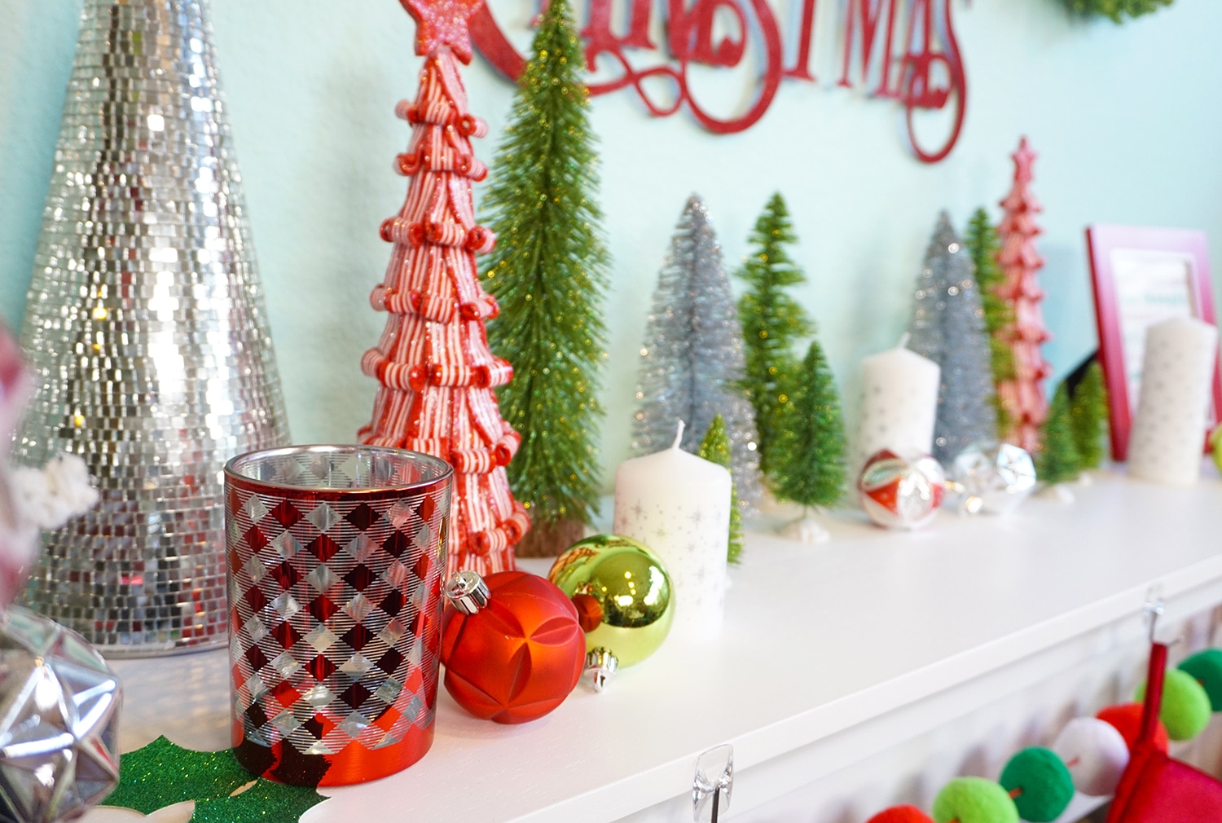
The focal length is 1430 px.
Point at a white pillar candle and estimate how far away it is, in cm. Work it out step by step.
Pixel: (681, 529)
Endpoints: (657, 453), (713, 634)
Size in pixels = sqrt((713 - 657)^2 + (634 - 453)^2) = 189 px
Actual size: about 9.4 cm
Distance from the camera = focal length * actual size / size in pixels = 1430 * 9.4 / 189 = 71.1 cm
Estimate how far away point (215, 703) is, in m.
0.610
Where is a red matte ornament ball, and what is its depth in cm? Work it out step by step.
Pixel: (513, 649)
Endpoints: (469, 710), (557, 588)
Size in pixels = sqrt((557 - 469)^2 + (710 - 588)^2) = 150 px
Actual size: about 6.2 cm
Distance from the camera = focal length * actual size / size in pixels = 1430 * 6.2 / 150 = 59.1 cm
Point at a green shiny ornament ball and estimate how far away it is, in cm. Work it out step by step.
Pixel: (617, 595)
Endpoints: (578, 541), (657, 649)
Size in pixels = sqrt((657 - 578)^2 + (649 - 541)^2) = 134 px
Actual size: about 6.1 cm
Distance from the camera = focal length * actual size / size in pixels = 1430 * 6.1 / 134 = 65.1 cm
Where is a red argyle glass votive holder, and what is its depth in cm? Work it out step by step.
Pixel: (335, 609)
Endpoints: (325, 785), (342, 446)
Size in pixels = sqrt((342 - 325)^2 + (785 - 446)^2) = 339 px
Actual size: about 13.0 cm
Distance from the camera = focal length * actual size / size in pixels = 1430 * 13.0 / 339 = 54.8 cm
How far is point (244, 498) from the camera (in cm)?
54.2
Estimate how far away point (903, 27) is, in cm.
107.8
